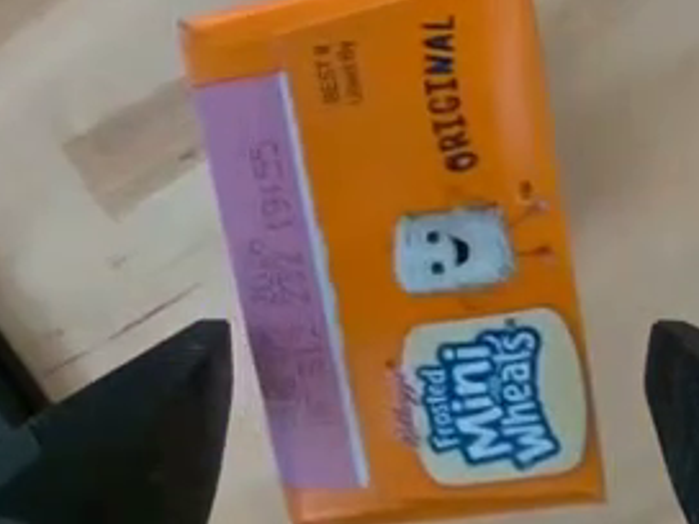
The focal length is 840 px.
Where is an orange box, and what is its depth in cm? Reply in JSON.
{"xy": [366, 80], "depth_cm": 10.4}
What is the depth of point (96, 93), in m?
0.23
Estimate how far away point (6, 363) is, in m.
0.25
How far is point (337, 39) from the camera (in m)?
0.10
